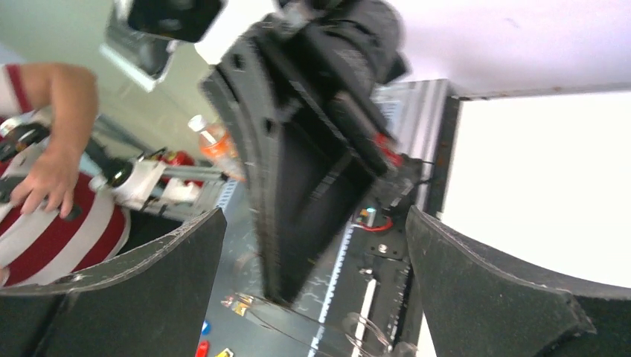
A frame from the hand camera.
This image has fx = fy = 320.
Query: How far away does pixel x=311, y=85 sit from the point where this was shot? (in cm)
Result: approx. 15.7 centimeters
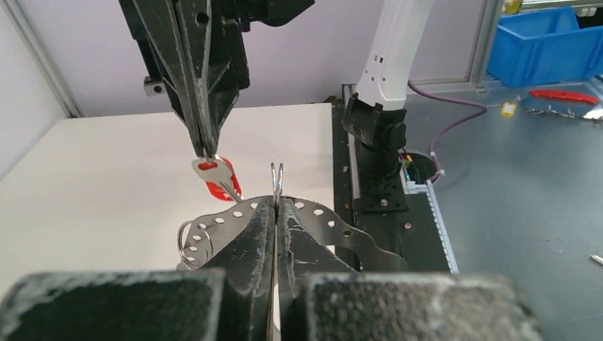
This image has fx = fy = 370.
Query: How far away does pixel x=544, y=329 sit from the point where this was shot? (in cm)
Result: approx. 43.9 centimeters
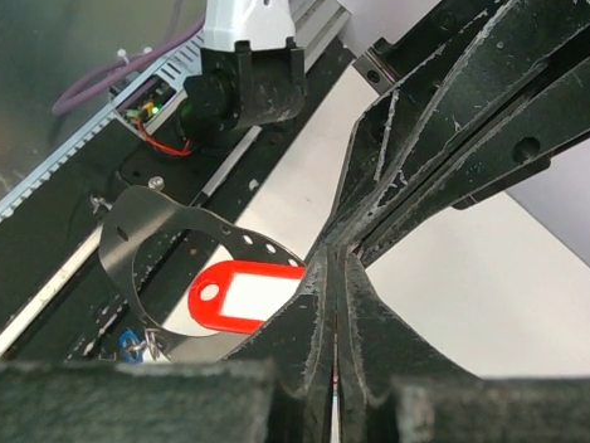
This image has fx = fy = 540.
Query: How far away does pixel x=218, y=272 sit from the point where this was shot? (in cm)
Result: approx. 16.6 centimeters
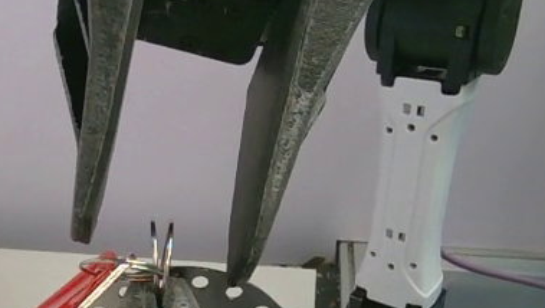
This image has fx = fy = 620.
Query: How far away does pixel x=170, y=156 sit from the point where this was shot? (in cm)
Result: approx. 89.2 centimeters
